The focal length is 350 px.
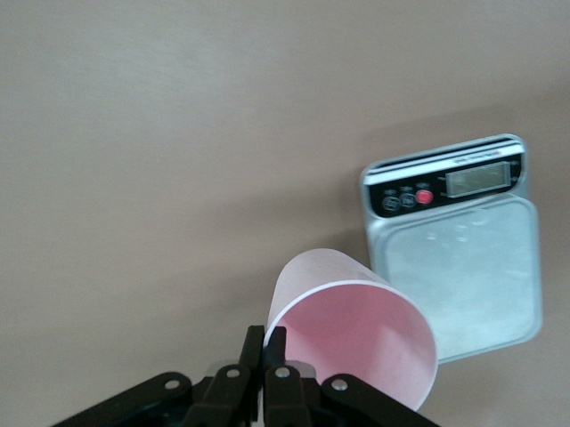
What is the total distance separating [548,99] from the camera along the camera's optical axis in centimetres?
30.3

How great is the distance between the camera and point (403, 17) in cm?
27.6

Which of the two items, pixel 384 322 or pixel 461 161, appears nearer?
pixel 384 322

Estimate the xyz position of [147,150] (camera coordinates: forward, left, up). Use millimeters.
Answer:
(287, 117, 56)

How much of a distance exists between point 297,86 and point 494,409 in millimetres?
416

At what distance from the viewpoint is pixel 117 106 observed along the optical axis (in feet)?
0.904

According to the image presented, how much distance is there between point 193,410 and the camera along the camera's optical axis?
0.299ft

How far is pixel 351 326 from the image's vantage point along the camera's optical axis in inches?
9.24

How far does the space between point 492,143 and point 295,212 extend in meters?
0.178

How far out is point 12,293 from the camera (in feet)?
1.012

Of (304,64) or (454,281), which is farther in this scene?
(454,281)

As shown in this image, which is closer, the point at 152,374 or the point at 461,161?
the point at 461,161

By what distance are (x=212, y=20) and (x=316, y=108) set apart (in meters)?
0.106

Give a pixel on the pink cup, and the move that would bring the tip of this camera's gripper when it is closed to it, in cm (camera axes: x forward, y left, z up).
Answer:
(355, 329), offset (6.7, -5.6, -1.3)

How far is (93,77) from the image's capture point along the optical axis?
26.9 centimetres

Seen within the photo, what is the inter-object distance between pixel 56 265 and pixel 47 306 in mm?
43

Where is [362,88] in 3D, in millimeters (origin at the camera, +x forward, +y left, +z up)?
(288, -62, 108)

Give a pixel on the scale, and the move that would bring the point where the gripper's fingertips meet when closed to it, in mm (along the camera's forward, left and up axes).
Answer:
(463, 268), offset (142, -167, 17)

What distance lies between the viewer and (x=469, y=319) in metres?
0.323
